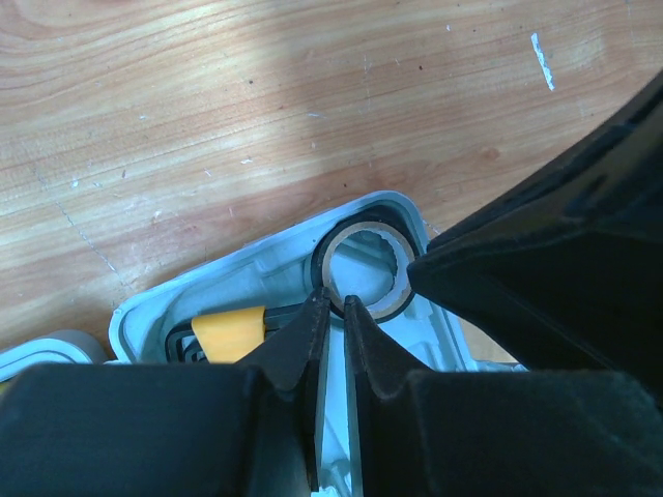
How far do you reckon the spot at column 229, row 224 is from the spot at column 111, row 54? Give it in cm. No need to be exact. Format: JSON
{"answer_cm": 7}
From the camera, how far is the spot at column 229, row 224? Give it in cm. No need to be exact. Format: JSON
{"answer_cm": 16}
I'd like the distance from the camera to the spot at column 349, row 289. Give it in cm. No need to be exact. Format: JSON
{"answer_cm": 16}
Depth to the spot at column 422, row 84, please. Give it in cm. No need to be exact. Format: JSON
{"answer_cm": 17}
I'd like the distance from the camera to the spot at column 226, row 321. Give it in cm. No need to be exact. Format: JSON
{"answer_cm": 15}
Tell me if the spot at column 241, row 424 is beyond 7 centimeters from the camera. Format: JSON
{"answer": false}
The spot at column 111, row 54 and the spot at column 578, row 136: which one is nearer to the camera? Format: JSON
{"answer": "spot at column 111, row 54"}
